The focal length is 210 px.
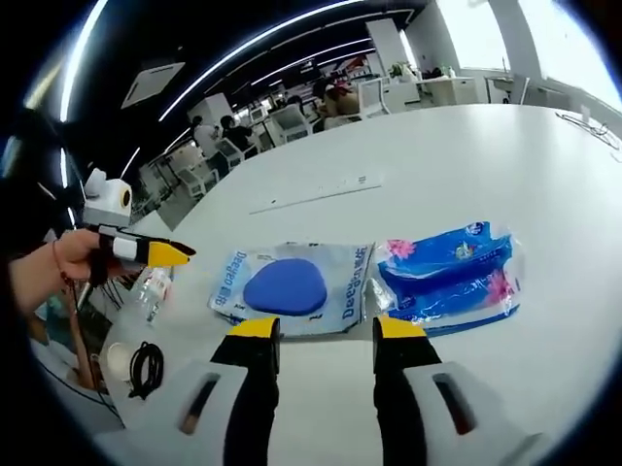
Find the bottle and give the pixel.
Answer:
(151, 288)

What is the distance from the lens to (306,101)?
258.8 centimetres

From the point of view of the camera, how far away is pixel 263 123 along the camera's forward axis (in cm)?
325.1

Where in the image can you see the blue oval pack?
(286, 287)

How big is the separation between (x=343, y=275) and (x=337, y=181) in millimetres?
246

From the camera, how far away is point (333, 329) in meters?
0.167

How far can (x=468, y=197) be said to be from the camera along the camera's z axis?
9.24 inches

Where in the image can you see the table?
(506,166)

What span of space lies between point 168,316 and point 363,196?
416 mm

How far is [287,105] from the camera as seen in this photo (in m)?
2.322

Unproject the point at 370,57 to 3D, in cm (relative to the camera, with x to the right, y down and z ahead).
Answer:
(132.1, -449.1, 394.2)

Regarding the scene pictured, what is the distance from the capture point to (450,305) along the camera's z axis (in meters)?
0.138

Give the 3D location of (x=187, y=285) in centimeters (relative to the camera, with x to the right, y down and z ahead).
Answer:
(-26.0, 11.5, 32.6)

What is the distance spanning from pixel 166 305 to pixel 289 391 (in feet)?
1.058

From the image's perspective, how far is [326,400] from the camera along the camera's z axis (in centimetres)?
12.4

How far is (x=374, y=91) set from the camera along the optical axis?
1.900 m

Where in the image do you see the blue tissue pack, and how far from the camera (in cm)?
(452, 277), 14.4 cm

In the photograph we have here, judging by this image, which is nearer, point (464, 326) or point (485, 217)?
point (464, 326)

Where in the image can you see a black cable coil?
(147,366)

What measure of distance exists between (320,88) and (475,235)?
262.1 centimetres

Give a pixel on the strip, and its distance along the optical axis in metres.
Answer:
(316, 194), 0.399 metres

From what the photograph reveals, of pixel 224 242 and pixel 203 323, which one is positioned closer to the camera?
pixel 203 323

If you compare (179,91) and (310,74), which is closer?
(310,74)
